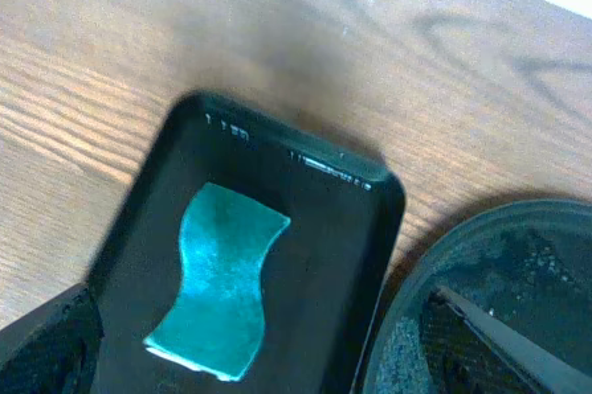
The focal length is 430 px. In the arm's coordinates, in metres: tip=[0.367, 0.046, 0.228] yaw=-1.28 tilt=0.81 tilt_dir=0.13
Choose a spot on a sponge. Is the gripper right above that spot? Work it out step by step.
Sponge: pixel (219, 282)
Where the gripper would land: (208, 308)
Offset right in the image ≈ 0.006 m
Offset up in the image ≈ 0.017 m
Image right, in the arm's axes = (cos(yaw), sin(yaw)) = (cos(-1.28), sin(-1.28)) = (0.287, -0.958)
Image up, in the arm's axes = (-sin(yaw), cos(yaw)) = (0.958, 0.287)
Move = offset right * image right + offset up * image up = 0.006 * (0.287, -0.958) + 0.017 * (0.958, 0.287) = (0.018, -0.001) m
New position = tip + move = (0.367, 0.046) + (0.018, -0.001) = (0.385, 0.045) m
Length of the move = sqrt(0.018^2 + (-0.001)^2) = 0.018 m
Lined up (within 0.02 m)? 0.018 < 0.02, so yes
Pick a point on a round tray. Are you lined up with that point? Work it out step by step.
Round tray: pixel (535, 302)
Where the gripper would land: (208, 308)
Offset right in the image ≈ 0.267 m
Offset up in the image ≈ 0.007 m
Image right, in the arm's axes = (cos(yaw), sin(yaw)) = (cos(-1.28), sin(-1.28)) = (0.287, -0.958)
Image up, in the arm's axes = (-sin(yaw), cos(yaw)) = (0.958, 0.287)
Move = offset right * image right + offset up * image up = 0.267 * (0.287, -0.958) + 0.007 * (0.958, 0.287) = (0.083, -0.254) m
New position = tip + move = (0.367, 0.046) + (0.083, -0.254) = (0.450, -0.208) m
Length of the move = sqrt(0.083^2 + (-0.254)^2) = 0.267 m
Lined up (within 0.02 m)? 0.267 >= 0.02, so no
